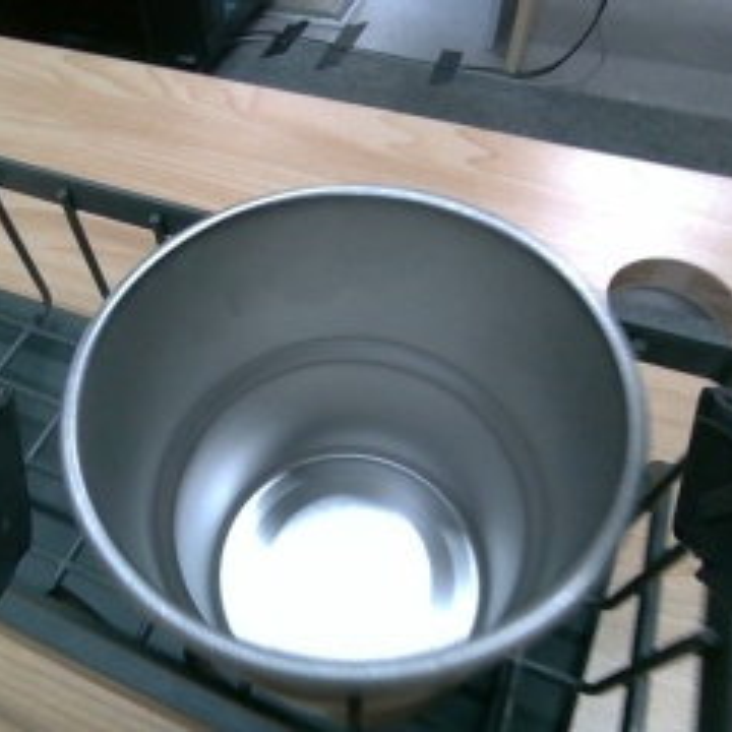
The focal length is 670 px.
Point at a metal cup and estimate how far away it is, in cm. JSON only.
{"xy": [465, 446], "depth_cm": 13.4}
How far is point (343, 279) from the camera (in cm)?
12.6
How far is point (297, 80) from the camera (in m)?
1.482
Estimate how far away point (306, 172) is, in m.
0.318
